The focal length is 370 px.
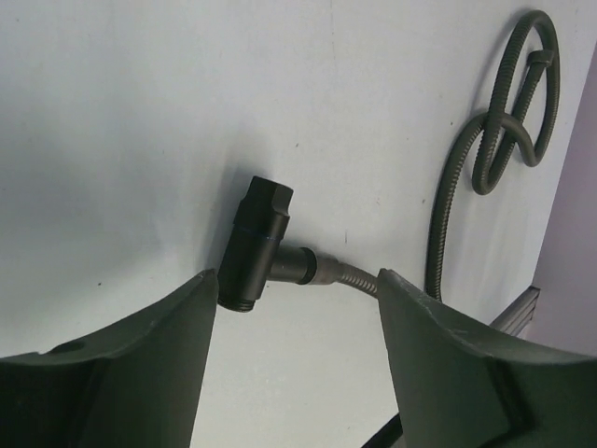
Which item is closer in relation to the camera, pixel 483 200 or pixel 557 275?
pixel 483 200

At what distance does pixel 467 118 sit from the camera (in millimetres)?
335

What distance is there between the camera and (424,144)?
0.292 metres

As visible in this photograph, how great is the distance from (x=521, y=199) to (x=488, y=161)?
24.4 cm

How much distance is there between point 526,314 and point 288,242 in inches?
30.12

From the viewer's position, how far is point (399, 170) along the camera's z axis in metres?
0.277

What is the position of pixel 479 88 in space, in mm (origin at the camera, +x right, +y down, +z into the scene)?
(166, -129, 337)

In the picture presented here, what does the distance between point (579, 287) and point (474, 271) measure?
1.507 feet

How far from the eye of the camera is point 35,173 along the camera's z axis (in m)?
0.119

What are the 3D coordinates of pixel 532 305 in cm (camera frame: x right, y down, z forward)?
(50.5, 17.2, 79.2)

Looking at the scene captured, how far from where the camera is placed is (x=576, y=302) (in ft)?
2.478

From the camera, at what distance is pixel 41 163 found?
11.9 centimetres

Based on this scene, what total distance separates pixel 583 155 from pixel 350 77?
710 millimetres

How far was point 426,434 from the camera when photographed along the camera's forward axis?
3.74 inches

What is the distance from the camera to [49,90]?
116 mm

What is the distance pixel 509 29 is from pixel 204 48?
1.107ft

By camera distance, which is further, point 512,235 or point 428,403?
point 512,235

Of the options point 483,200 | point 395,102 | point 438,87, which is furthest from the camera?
point 483,200

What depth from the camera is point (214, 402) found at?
204 mm

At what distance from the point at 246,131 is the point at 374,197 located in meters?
0.121

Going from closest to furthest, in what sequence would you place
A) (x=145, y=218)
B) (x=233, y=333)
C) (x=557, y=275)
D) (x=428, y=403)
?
1. (x=428, y=403)
2. (x=145, y=218)
3. (x=233, y=333)
4. (x=557, y=275)

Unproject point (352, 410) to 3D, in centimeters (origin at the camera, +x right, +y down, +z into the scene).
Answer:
(4.6, 16.6, 32.8)

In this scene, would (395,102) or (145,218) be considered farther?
(395,102)
